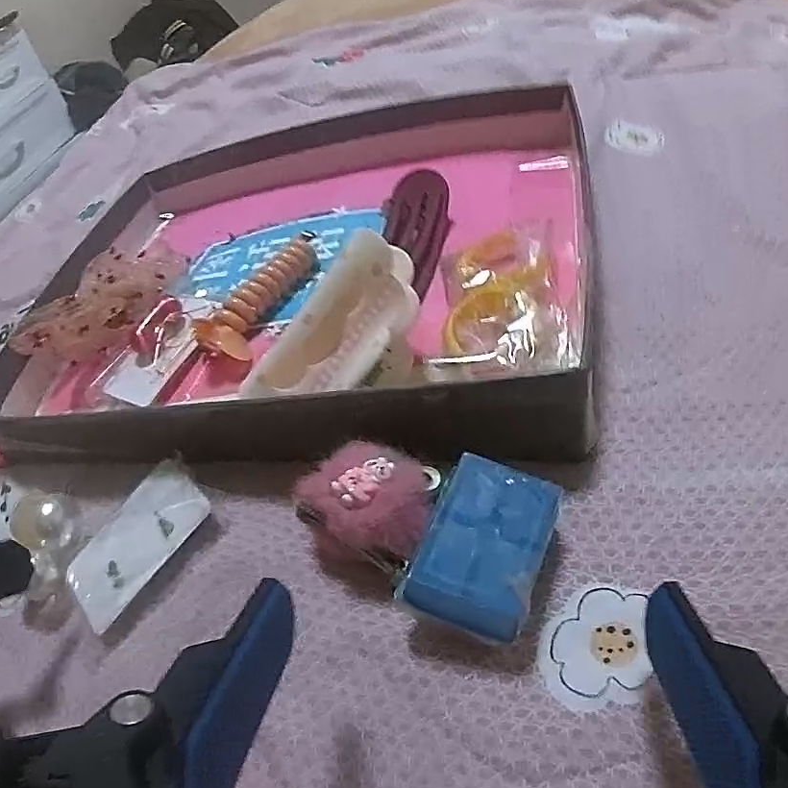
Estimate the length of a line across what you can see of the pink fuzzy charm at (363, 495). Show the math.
Real size ≈ 3.3 cm
Edges: (356, 558), (369, 443)
Apparent size = sqrt((369 - 356)^2 + (558 - 443)^2) = 116 px
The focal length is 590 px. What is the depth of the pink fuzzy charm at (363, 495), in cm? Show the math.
Depth = focal length * real size / apparent size = 590 * 3.3 / 116 = 16.8 cm
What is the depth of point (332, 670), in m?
0.156
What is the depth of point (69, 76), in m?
1.194
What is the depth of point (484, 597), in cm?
13.6
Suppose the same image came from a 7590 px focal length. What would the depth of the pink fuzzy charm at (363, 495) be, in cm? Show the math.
Depth = focal length * real size / apparent size = 7590 * 3.3 / 116 = 215.9 cm
